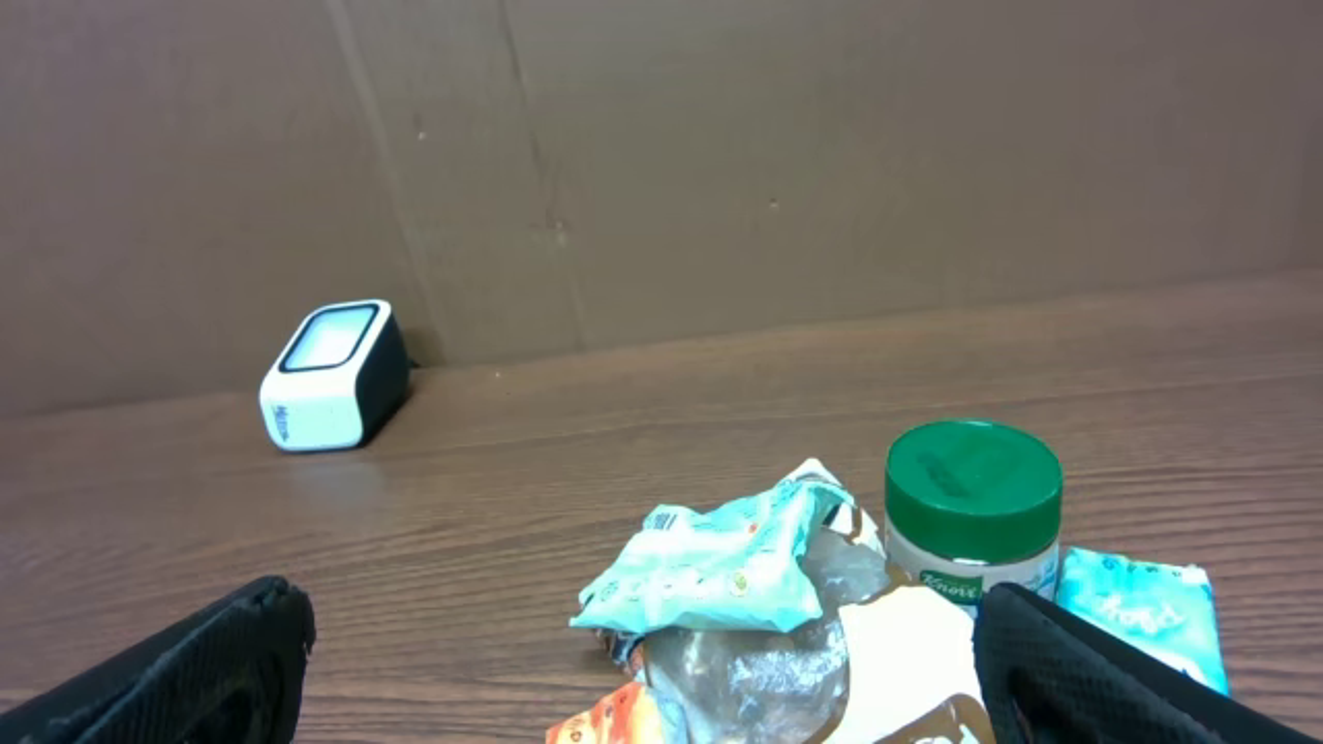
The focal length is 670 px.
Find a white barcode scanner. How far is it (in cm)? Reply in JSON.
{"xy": [337, 379], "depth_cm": 53.6}
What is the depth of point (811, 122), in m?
0.538
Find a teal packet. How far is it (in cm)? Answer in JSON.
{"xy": [1146, 600], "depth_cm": 25.7}
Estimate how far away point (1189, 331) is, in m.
0.485
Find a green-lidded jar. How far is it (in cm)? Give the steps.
Location: (976, 482)
Edge pixels: (973, 420), (973, 612)
Span in the image = 612 - 420 = 192 px
Real span ~ 8.0 cm
Distance = focal length * real span / span in the image = 670 * 8.0 / 192 = 27.9 cm
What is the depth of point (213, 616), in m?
0.077
